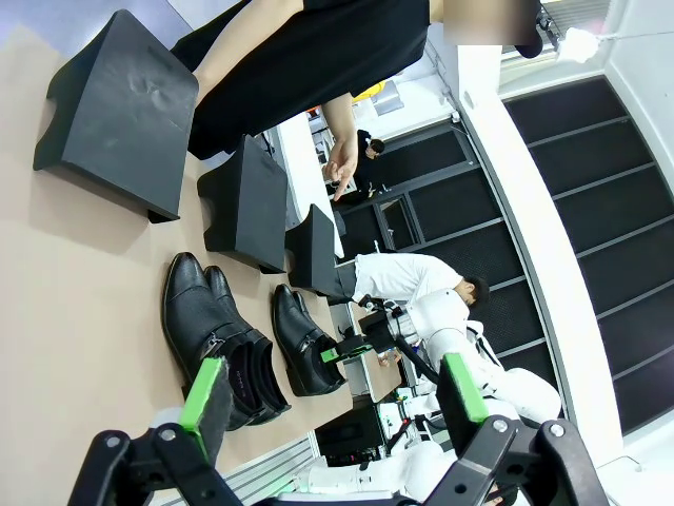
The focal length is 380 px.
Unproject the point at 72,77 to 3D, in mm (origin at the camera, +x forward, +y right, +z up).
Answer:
(352, -326, 223)

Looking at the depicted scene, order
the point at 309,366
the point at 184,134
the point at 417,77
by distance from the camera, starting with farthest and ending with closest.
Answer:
1. the point at 417,77
2. the point at 309,366
3. the point at 184,134

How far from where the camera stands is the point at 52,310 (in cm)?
32.1

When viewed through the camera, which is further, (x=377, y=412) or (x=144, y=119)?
(x=377, y=412)

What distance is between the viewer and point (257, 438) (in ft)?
2.03

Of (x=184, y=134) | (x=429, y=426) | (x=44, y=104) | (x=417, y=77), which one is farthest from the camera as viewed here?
(x=417, y=77)

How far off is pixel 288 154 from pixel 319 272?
622 mm

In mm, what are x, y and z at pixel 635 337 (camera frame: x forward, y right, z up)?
(3007, 3069, -811)

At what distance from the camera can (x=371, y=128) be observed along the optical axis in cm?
442.6

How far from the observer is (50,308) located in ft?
1.04

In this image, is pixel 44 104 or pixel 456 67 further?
pixel 456 67

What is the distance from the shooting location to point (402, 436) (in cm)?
217.5

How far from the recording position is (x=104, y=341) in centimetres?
38.2

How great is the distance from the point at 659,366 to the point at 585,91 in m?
3.23

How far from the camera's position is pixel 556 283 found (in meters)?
3.48

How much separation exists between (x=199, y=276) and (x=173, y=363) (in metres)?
0.14

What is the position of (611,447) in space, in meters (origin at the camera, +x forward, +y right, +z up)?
(2.805, 2.783, -1.909)

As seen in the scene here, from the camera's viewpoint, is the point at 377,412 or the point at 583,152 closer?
the point at 377,412

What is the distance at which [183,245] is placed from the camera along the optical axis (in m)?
0.61

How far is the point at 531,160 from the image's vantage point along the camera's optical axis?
3.75 metres

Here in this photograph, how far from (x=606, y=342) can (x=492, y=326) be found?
1296 millimetres

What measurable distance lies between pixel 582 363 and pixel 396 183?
293.8 centimetres

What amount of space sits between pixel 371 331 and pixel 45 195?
2.293 feet
